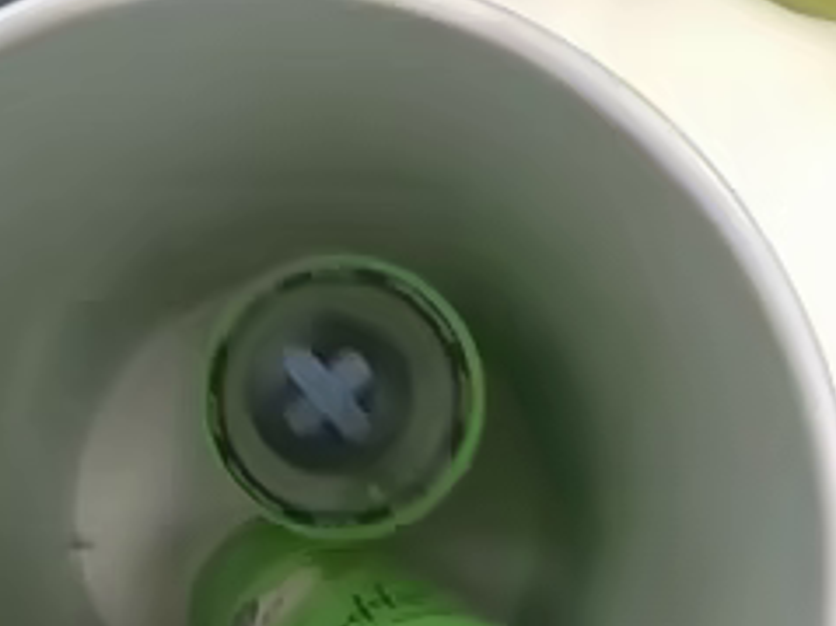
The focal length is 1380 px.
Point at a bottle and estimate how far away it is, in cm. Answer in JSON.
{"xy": [355, 400], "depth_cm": 28.4}
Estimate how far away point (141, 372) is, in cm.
45.9
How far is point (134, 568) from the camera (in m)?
0.458
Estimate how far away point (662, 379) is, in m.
0.292
